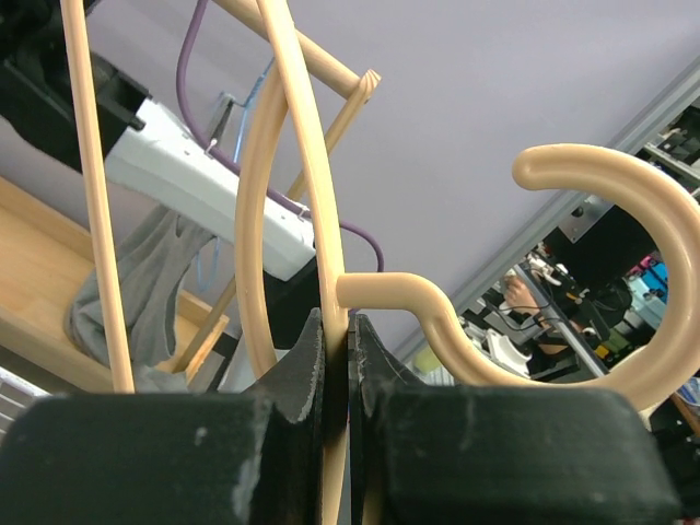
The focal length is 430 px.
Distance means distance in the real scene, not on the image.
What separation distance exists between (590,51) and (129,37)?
2.238 ft

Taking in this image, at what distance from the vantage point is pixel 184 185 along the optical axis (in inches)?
12.97

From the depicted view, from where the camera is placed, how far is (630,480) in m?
0.030

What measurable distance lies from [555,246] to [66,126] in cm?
84.6

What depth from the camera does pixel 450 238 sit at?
2.494 feet

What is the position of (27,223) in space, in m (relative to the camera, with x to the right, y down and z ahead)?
(-0.586, -0.075, 0.770)

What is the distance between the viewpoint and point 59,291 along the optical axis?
0.717 meters

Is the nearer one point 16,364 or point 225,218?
point 225,218

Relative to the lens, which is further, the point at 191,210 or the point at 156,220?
the point at 156,220

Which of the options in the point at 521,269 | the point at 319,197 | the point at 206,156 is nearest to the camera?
the point at 319,197

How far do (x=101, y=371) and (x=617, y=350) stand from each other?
4538 mm

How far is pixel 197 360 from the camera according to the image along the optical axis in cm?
72.2

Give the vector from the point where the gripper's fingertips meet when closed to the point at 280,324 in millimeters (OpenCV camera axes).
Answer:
(-63, 38, 258)

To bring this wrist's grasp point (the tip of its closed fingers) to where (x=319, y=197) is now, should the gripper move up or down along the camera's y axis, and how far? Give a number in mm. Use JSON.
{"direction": "up", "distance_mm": 36}

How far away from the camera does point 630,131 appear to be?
24.69 inches

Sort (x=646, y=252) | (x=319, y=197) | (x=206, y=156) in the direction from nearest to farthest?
(x=319, y=197), (x=206, y=156), (x=646, y=252)

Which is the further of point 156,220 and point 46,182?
point 46,182

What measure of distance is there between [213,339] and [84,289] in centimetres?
22.4

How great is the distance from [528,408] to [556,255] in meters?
0.925

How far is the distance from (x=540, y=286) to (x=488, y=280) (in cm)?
20.9

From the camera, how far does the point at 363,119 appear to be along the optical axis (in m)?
0.676

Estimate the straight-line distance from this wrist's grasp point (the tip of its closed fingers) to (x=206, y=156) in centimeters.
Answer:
24.4

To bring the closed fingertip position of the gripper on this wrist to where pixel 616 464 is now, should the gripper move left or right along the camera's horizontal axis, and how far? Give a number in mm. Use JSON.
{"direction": "right", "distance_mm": 23}

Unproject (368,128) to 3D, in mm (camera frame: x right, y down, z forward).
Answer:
(27, -217, 682)

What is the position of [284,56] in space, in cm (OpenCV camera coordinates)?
(-1.9, -5.8, 12.0)

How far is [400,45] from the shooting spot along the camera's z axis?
619 mm

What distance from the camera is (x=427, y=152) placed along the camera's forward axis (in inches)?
27.17
